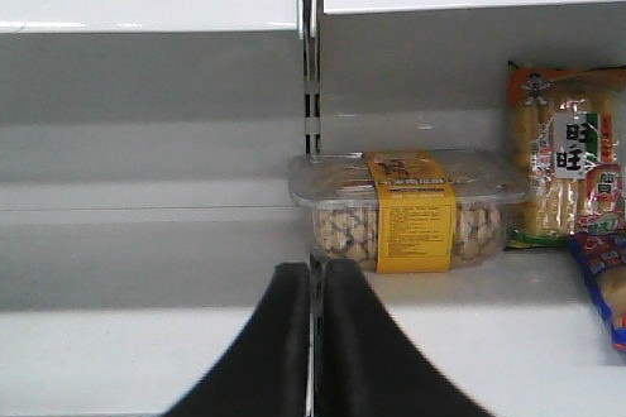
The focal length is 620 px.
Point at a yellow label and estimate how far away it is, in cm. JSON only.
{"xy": [412, 185], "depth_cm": 61.6}
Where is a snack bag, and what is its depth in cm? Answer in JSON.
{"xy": [562, 108], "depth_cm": 68.1}
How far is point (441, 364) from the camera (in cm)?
49.3
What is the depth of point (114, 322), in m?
0.56
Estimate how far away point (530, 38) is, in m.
0.71
